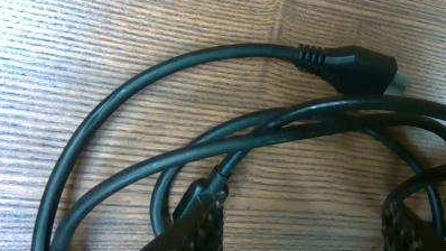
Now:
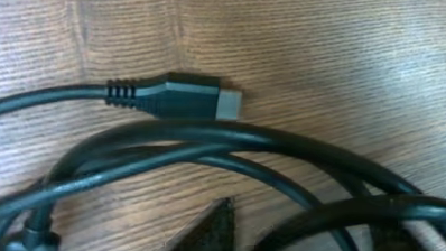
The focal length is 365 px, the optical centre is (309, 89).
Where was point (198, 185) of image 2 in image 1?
[316, 194]
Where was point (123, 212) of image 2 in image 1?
[251, 194]
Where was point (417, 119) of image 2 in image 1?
out of view
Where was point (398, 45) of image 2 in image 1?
out of view
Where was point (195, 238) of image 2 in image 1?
on the gripper
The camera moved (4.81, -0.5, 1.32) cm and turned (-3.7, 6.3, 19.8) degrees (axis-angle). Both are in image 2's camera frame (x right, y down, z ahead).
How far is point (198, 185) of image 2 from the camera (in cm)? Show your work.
Match in image 1: (316, 194)
Lens distortion: small
Without the rotation = (316, 194) rotated by (3.7, -6.3, -19.8) degrees = (307, 168)
Disparity in x = 307 - 198 = 109 px
Pixels from centre = 307 - 309 = -2 px
Depth = (focal length * move right - pixels from centre * move ahead) / disparity = (365 * 4.81 - (-2) * 1.32) / 109 = (1755.65 - (-2.64)) / 109 = 1758.29 / 109 = 16.1 cm
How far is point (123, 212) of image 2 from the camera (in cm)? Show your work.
Match in image 1: (251, 194)
Lens distortion: small
Without the rotation = (251, 194) rotated by (3.7, -6.3, -19.8) degrees = (247, 191)
Disparity in x = 247 - 123 = 124 px
Pixels from centre = 247 - 309 = -62 px
Depth = (focal length * move right - pixels from centre * move ahead) / disparity = (365 * 4.81 - (-62) * 1.32) / 124 = (1755.65 - (-81.84)) / 124 = 1837.49 / 124 = 14.8 cm
